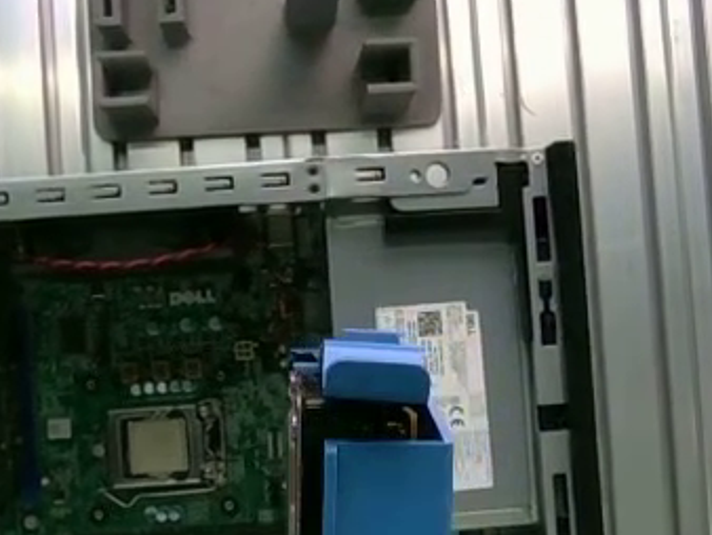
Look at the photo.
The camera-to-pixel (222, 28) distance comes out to 0.497 m.
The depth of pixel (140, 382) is 0.466 m.
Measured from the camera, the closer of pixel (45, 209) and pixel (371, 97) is pixel (45, 209).
